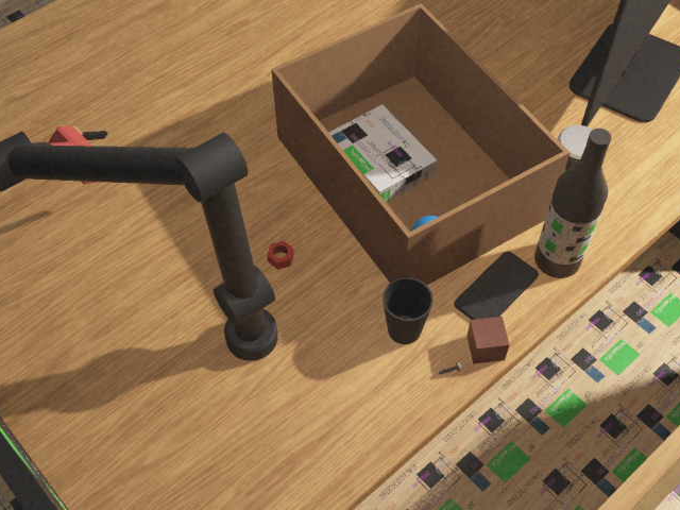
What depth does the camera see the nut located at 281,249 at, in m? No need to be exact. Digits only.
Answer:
1.5
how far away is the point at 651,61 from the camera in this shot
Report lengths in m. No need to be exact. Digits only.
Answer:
1.7
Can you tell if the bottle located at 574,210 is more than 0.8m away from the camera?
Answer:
Yes
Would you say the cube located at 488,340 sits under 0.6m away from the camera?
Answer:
No
